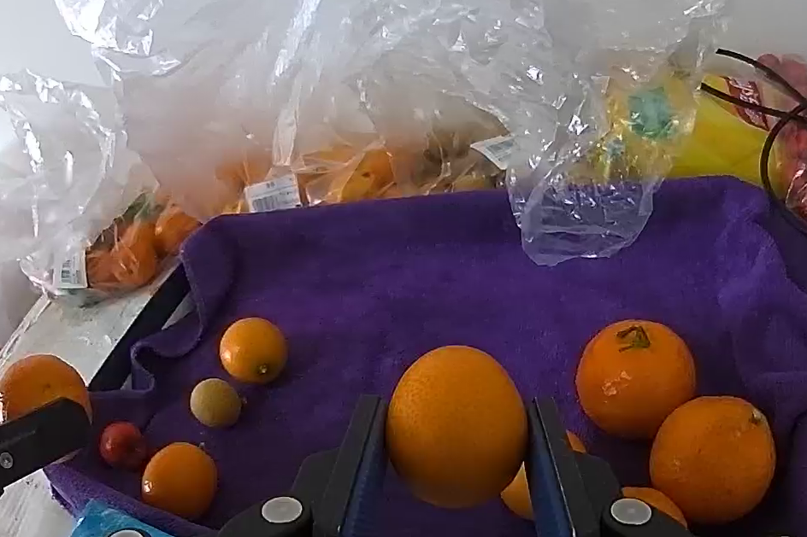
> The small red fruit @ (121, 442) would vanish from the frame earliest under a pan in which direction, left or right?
Right
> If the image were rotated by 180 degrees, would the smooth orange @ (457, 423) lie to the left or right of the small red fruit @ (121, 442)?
Left
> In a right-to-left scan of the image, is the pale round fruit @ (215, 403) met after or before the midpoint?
After
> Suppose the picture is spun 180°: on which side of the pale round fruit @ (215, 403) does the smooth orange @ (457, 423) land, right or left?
Left
